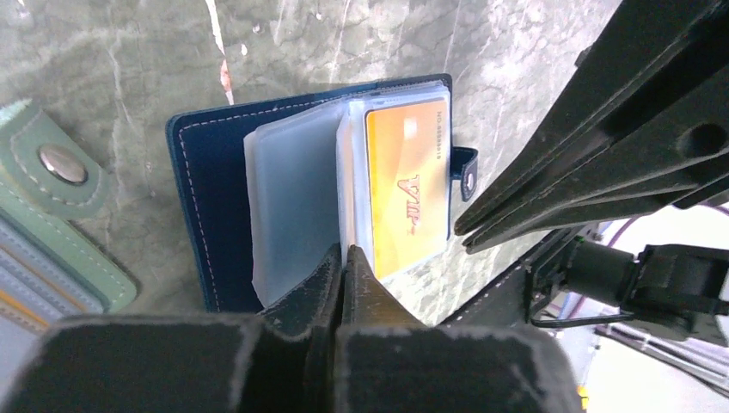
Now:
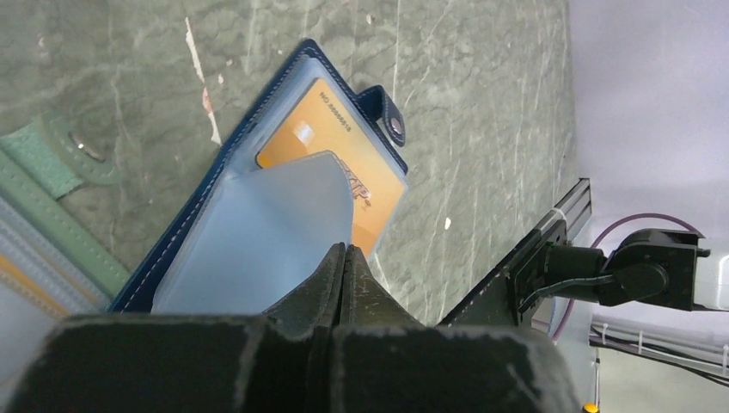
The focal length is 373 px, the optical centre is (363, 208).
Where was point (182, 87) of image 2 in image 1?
[197, 59]
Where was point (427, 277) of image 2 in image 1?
[446, 271]
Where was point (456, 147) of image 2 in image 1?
[503, 133]
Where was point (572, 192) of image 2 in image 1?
hidden
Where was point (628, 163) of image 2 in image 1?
hidden
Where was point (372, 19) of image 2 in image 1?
out of view
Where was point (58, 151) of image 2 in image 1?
[43, 138]
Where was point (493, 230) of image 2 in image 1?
hidden
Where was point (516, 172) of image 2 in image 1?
hidden
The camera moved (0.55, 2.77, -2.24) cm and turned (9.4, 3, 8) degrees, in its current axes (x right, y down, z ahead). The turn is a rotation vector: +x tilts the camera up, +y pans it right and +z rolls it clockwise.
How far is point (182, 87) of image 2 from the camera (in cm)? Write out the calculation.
Match in image 1: (197, 59)
Lens distortion: small
With the camera's turn undone = (197, 59) rotated by (-9.4, -3, -8) degrees = (166, 148)
Shift in y = 148 - 87 = 61 px
Pixels from centre = 148 - 208 = -60 px
Depth = (focal length * move down - pixels from centre * move ahead) / shift = (373 * 2.77 - (-60) * (-2.24)) / 61 = (1033.21 - 134.4) / 61 = 898.81 / 61 = 14.7 cm
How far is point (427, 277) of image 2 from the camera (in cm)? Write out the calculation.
Match in image 1: (446, 271)
Lens distortion: small
With the camera's turn undone = (446, 271) rotated by (-9.4, -3, -8) degrees = (441, 324)
Shift in y = 324 - 277 = 47 px
Pixels from centre = 324 - 208 = 116 px
Depth = (focal length * move down - pixels from centre * move ahead) / shift = (373 * 2.77 - 116 * (-2.24)) / 47 = (1033.21 - (-259.84)) / 47 = 1293.05 / 47 = 27.5 cm
